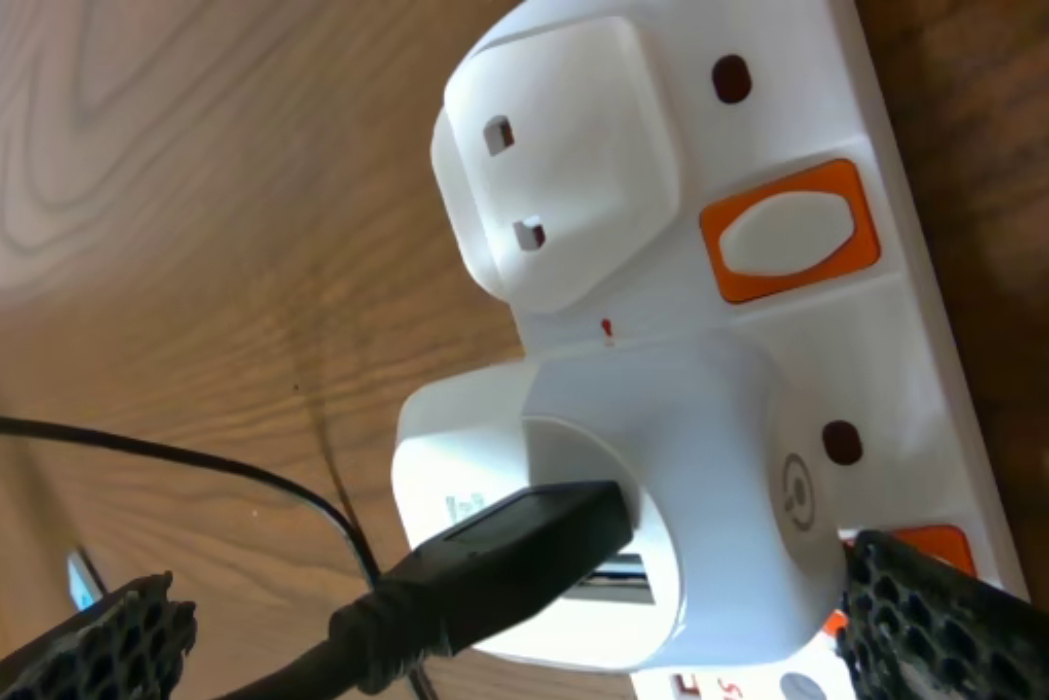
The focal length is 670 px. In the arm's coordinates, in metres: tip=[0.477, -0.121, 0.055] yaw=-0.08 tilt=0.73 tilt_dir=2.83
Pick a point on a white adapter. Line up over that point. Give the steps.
White adapter: at (657, 474)
Going straight down, the gripper lands at: (688, 466)
Gap right in the image ≈ 0.021 m, after correcting for the viewing angle (in raw pixels, the point is left of the landing spot)
Gap up in the image ≈ 0.026 m
Image right, in the arm's axes = (cos(yaw), sin(yaw)) = (cos(-0.08), sin(-0.08)) = (0.997, -0.080)
Image up, in the arm's axes = (-sin(yaw), cos(yaw)) = (0.080, 0.997)
Move = gap right · image right + gap up · image up = 0.021 · (0.997, -0.080) + 0.026 · (0.080, 0.997) = (0.023, 0.024) m
Goal = tip + move = (0.477, -0.121) + (0.023, 0.024) = (0.500, -0.097) m
Length of the move = √(0.023² + 0.024²) = 0.033 m
Lined up before moving (within 0.02 m)? 0.033 ≥ 0.02, so no
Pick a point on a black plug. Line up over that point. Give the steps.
Black plug: at (490, 556)
Going straight down, the gripper lands at: (688, 466)
Gap right in the image ≈ 0.015 m, after correcting for the viewing angle (in raw pixels, the point is left of the landing spot)
Gap up in the image ≈ 0.022 m, after correcting for the viewing angle (in raw pixels, the point is below the landing spot)
Image right, in the arm's axes = (cos(yaw), sin(yaw)) = (cos(-0.08), sin(-0.08)) = (0.997, -0.080)
Image up, in the arm's axes = (-sin(yaw), cos(yaw)) = (0.080, 0.997)
Move = gap right · image right + gap up · image up = 0.015 · (0.997, -0.080) + 0.022 · (0.080, 0.997) = (0.017, 0.021) m
Goal = tip + move = (0.477, -0.121) + (0.017, 0.021) = (0.494, -0.100) m
Length of the move = √(0.017² + 0.021²) = 0.027 m
Lined up before moving (within 0.02 m)? 0.027 ≥ 0.02, so no
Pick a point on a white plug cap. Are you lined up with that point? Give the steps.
White plug cap: at (550, 153)
Going straight down, the gripper lands at: (688, 466)
Gap right in the image ≈ -0.015 m
Gap up in the image ≈ 0.063 m
Image right, in the arm's axes = (cos(yaw), sin(yaw)) = (cos(-0.08), sin(-0.08)) = (0.997, -0.080)
Image up, in the arm's axes = (-sin(yaw), cos(yaw)) = (0.080, 0.997)
Move = gap right · image right + gap up · image up = -0.015 · (0.997, -0.080) + 0.063 · (0.080, 0.997) = (-0.010, 0.064) m
Goal = tip + move = (0.477, -0.121) + (-0.010, 0.064) = (0.467, -0.057) m
Length of the move = √((-0.010)² + 0.064²) = 0.065 m
Lined up (within 0.02 m)? 0.065 ≥ 0.02, so no
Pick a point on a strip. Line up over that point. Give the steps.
Strip: at (901, 353)
Going straight down, the gripper lands at: (688, 466)
Gap right in the image ≈ 0.038 m
Gap up in the image ≈ 0.036 m
Image right, in the arm's axes = (cos(yaw), sin(yaw)) = (cos(-0.08), sin(-0.08)) = (0.997, -0.080)
Image up, in the arm's axes = (-sin(yaw), cos(yaw)) = (0.080, 0.997)
Move = gap right · image right + gap up · image up = 0.038 · (0.997, -0.080) + 0.036 · (0.080, 0.997) = (0.041, 0.033) m
Goal = tip + move = (0.477, -0.121) + (0.041, 0.033) = (0.518, -0.088) m
Length of the move = √(0.041² + 0.033²) = 0.053 m
Lined up before moving (within 0.02 m)? 0.053 ≥ 0.02, so no
